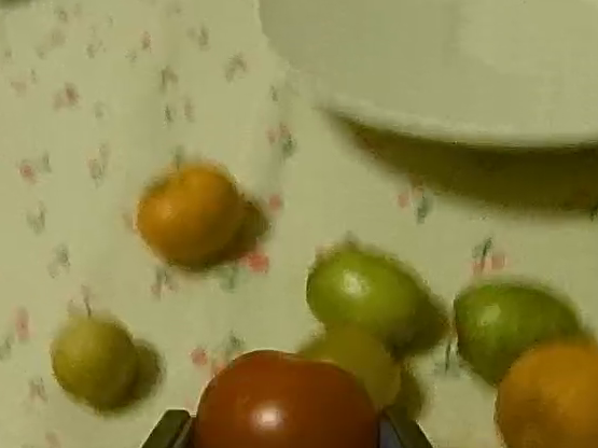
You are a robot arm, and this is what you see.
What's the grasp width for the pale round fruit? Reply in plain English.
The width across the pale round fruit works out to 2.7 centimeters.
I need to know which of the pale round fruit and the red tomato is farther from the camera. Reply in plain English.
Between the pale round fruit and the red tomato, the greater distance from the camera belongs to the pale round fruit.
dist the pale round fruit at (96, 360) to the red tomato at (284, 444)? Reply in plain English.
Measured point to point, the pale round fruit and the red tomato are 11.7 centimeters apart.
